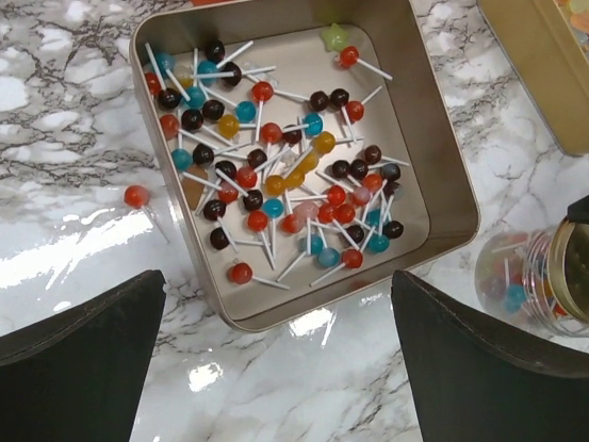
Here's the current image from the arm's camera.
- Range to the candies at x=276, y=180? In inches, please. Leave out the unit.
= 11.3
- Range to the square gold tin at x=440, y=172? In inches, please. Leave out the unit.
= 11.9
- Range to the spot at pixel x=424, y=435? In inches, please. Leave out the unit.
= 4.4
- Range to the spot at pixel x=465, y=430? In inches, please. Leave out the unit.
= 3.4
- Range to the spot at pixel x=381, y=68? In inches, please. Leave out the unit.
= 12.9
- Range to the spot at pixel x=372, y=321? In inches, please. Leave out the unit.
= 12.3
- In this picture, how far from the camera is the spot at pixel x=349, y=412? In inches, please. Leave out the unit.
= 11.8
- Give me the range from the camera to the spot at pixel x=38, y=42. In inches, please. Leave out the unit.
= 10.1
